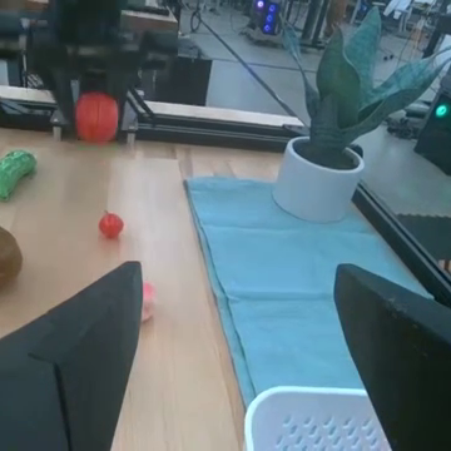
If we cropped this photo down to only its right half, would the orange ball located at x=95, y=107 still be in it?
(A) no
(B) yes
Answer:
A
If this photo were flipped vertically, would the orange ball appear on the left or right side of the gripper?
(A) left
(B) right
Answer:
A
